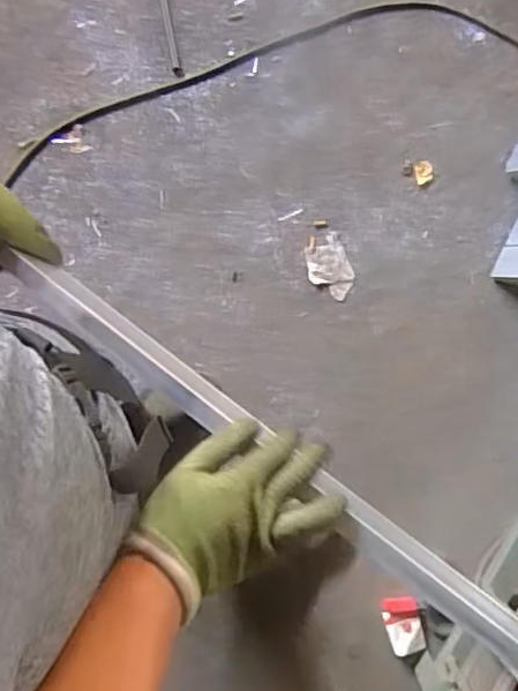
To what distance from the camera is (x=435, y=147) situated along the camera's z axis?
1371 millimetres

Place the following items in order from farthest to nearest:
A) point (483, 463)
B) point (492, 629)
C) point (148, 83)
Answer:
point (148, 83) > point (483, 463) > point (492, 629)

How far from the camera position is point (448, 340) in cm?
134.8

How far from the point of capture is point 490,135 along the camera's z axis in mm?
1354

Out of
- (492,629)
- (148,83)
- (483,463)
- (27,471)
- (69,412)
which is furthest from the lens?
(148,83)

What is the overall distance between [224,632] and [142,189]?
35.77 inches

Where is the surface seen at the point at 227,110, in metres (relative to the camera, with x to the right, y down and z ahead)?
(-0.069, -0.523, 1.432)

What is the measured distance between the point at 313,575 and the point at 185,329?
0.550 m

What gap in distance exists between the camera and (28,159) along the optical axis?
1.464 m

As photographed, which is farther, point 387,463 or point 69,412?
point 387,463

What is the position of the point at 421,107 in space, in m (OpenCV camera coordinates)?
(0.357, -0.523, 1.382)

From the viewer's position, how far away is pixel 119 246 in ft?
4.725

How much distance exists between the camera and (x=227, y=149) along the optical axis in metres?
1.429

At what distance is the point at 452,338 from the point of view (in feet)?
4.423

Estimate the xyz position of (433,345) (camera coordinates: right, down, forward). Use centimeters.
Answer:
(36.1, -0.2, 135.2)

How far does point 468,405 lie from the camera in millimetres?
1321

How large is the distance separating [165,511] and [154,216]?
3.188 feet

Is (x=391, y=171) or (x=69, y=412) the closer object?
(x=69, y=412)

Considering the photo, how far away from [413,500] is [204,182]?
2.577ft

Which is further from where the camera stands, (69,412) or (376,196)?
(376,196)

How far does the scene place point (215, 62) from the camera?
1.438 m

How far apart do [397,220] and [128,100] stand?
64.9 centimetres

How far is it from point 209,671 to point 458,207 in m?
1.039
